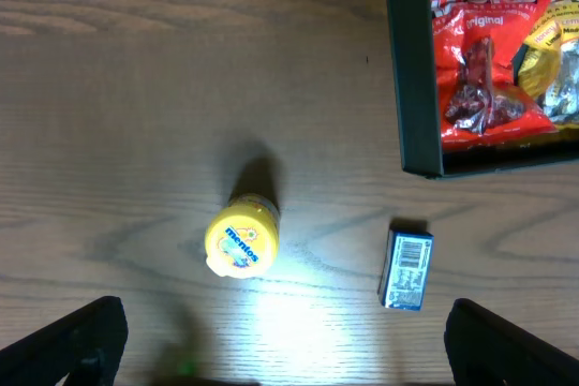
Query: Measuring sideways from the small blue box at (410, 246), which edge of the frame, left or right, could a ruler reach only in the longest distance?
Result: left
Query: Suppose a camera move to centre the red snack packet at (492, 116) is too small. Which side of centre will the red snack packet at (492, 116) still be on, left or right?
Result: right
